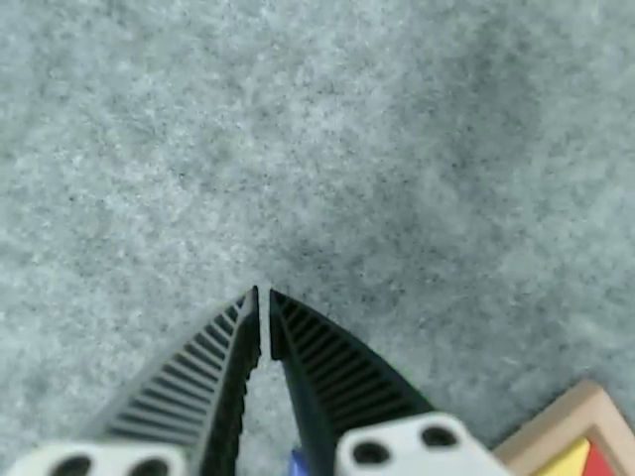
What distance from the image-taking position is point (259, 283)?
5.64 inches

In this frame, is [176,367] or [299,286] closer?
[176,367]

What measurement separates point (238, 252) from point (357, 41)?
7.4 centimetres

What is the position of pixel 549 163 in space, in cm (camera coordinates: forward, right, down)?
(15.0, 7.8, -2.6)

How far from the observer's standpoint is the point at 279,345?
11.6 cm

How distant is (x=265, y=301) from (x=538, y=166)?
0.330ft

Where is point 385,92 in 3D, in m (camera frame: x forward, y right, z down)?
(0.139, 0.022, -0.046)

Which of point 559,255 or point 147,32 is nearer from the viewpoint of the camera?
point 147,32

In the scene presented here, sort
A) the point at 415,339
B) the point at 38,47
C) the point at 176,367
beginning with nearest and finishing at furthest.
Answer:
the point at 176,367 → the point at 38,47 → the point at 415,339

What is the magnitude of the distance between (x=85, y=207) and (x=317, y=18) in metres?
0.09

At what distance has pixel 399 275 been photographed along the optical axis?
0.489ft

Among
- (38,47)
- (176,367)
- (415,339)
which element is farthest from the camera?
(415,339)

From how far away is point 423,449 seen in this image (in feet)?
0.23

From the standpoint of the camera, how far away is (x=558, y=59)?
0.476 ft

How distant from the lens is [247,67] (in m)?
0.13

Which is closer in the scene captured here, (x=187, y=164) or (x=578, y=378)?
(x=187, y=164)

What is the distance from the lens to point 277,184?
13.9 cm

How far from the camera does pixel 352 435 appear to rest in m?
0.07

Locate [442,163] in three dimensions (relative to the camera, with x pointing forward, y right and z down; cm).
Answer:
(14.5, 4.1, -2.5)

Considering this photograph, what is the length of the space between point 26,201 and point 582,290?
18.3 cm

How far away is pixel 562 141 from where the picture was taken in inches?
5.88

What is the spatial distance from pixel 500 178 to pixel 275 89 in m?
0.08

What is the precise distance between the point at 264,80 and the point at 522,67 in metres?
0.08
